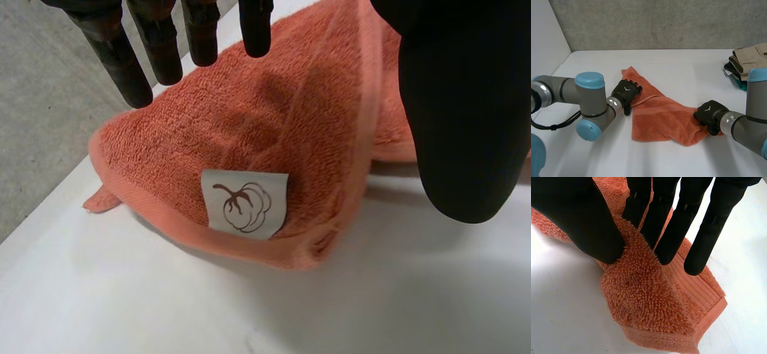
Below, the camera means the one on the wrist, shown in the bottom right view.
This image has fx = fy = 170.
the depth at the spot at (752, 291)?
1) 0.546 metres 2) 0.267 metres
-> 2
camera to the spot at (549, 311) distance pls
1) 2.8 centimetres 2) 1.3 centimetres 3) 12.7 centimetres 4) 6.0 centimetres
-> 3
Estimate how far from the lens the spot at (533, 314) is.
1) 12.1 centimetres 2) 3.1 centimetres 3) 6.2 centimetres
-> 1
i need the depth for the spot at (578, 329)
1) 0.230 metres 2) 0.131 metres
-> 2
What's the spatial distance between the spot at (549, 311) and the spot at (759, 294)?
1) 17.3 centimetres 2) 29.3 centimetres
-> 2
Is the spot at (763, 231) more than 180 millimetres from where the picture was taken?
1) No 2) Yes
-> 2
